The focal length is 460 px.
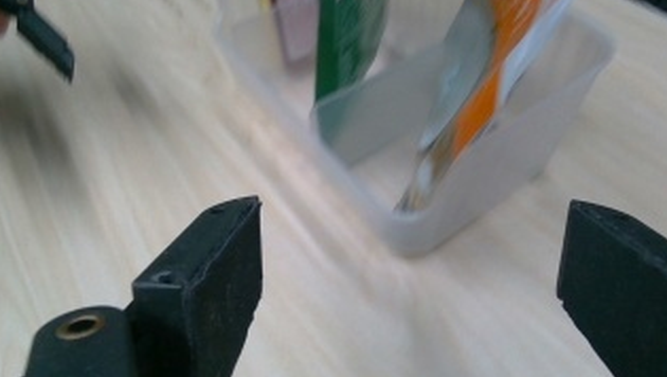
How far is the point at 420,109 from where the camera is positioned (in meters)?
0.31

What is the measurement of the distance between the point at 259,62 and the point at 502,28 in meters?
0.20

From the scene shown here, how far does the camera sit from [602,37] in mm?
220

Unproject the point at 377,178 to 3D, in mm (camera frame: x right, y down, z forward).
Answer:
(29, -6, 298)

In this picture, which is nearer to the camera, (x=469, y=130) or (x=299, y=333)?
(x=469, y=130)

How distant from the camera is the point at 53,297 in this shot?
0.27m

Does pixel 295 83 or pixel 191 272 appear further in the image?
pixel 295 83

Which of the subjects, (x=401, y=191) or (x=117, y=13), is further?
(x=117, y=13)

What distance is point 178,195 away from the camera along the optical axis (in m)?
0.30

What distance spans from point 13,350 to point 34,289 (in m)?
0.04

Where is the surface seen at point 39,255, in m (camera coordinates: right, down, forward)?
(-0.175, 0.040, 0.285)

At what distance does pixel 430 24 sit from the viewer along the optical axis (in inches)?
13.27

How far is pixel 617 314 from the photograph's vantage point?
0.08m

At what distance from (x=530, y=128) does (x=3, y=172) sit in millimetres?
343

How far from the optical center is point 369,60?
1.001 ft

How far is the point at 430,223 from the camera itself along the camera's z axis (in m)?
0.23

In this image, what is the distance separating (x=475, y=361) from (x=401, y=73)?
16.4cm

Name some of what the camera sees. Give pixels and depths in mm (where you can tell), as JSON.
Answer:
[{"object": "orange-and-white pouch", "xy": [494, 56]}, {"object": "upright green packet", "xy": [352, 13], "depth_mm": 249}, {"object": "clear plastic tub", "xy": [511, 166]}, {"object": "wooden table", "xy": [45, 214], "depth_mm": 305}]
